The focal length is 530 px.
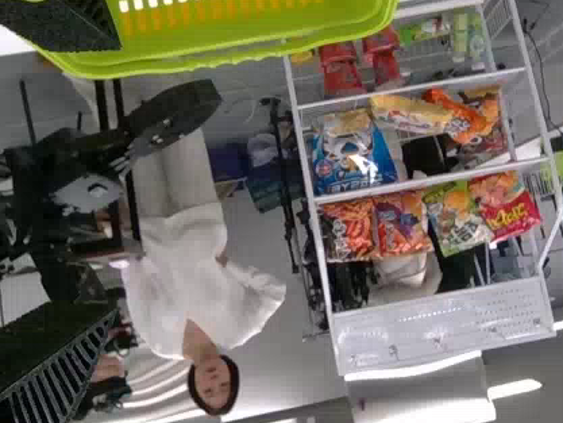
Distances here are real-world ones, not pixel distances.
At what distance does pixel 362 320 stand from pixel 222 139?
2633 millimetres

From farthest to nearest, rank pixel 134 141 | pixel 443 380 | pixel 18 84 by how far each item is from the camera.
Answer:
pixel 443 380
pixel 18 84
pixel 134 141

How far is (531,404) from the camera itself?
476.8 cm

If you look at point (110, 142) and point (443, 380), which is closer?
point (110, 142)

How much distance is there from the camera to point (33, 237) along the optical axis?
1.597 feet

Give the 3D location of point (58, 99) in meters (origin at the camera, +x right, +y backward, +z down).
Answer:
(-1.191, -2.839, -0.602)

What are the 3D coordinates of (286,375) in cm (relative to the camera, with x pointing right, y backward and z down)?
(4.5, -411.3, 123.6)

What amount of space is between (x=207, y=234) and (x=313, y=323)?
1.64 m

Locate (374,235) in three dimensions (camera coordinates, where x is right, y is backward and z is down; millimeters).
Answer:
(293, -1666, 75)

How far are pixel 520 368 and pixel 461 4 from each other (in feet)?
17.43

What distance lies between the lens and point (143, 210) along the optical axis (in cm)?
207.8

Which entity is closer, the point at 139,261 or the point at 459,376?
the point at 139,261

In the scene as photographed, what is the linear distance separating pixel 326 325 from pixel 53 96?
6.816 ft

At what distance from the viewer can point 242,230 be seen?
15.433 ft

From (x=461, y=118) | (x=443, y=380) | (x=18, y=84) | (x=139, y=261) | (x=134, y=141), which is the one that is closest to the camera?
(x=134, y=141)

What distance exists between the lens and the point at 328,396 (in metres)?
4.08

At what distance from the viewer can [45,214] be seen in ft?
1.62

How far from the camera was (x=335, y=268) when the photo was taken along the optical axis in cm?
334.8

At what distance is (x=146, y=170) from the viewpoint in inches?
82.99

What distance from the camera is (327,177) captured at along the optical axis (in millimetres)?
1650

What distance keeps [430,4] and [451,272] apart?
2129mm

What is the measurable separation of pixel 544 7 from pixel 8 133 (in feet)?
10.19

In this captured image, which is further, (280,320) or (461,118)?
(280,320)
